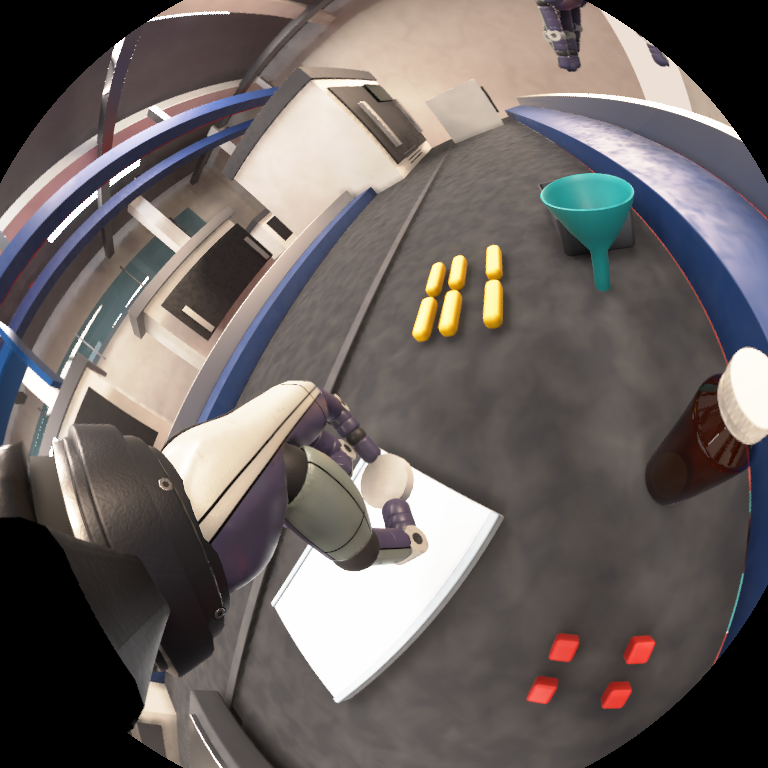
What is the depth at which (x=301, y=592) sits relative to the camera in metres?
0.221

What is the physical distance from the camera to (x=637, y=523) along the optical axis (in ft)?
0.336

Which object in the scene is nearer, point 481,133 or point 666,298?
point 666,298

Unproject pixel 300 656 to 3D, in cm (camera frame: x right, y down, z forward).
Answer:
(-10.2, 33.2, 18.1)

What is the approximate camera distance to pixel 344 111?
0.891 meters

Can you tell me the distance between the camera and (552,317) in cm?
23.7

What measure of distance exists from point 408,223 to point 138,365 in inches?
203.33

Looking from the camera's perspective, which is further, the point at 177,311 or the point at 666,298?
the point at 177,311

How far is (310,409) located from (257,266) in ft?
9.268

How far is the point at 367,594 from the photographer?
7.22 inches

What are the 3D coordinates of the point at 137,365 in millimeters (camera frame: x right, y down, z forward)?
(-4419, -332, 3193)

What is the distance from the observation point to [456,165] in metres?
0.821

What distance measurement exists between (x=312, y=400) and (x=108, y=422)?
2.234 m

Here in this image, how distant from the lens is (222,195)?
4.260m

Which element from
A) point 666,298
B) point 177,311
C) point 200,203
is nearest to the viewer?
point 666,298

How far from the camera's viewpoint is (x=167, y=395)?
3.642m

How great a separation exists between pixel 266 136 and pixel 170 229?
3270mm

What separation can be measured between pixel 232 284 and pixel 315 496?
8.795ft

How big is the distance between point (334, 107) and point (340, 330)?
4.997 ft

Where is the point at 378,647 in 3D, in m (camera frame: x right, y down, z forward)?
(-0.005, 0.228, 0.144)

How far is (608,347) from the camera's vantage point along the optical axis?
180 millimetres

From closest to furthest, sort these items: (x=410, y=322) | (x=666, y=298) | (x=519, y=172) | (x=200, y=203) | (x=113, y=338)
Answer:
(x=666, y=298), (x=410, y=322), (x=519, y=172), (x=113, y=338), (x=200, y=203)

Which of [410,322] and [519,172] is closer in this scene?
[410,322]
